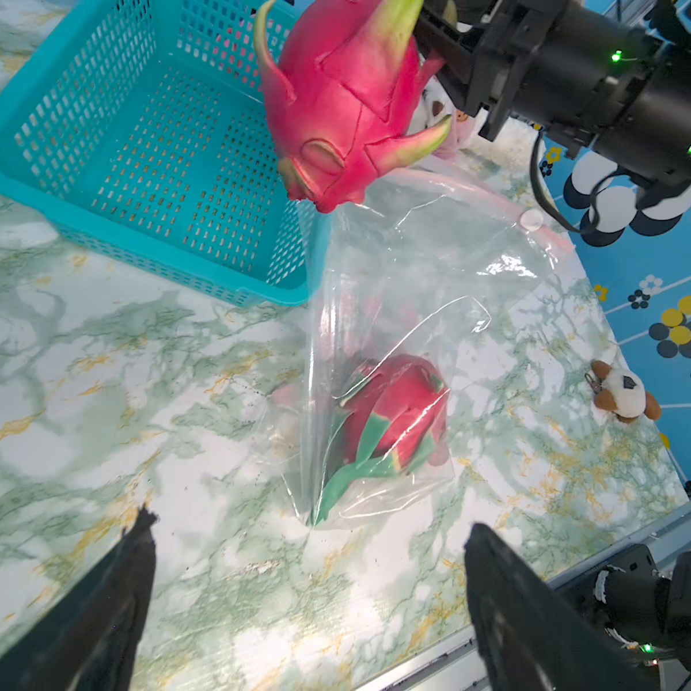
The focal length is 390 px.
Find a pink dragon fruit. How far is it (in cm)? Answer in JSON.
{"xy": [345, 82], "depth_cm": 21.7}
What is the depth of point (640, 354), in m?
0.688
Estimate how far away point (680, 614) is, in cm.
36.4
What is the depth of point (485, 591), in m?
0.085
